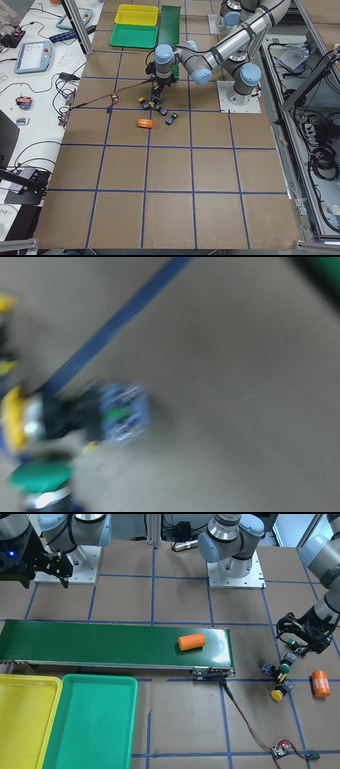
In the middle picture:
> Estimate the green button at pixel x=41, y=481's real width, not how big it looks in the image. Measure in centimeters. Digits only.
2
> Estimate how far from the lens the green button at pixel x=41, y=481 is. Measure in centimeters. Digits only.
25
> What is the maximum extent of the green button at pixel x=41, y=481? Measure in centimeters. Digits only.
4
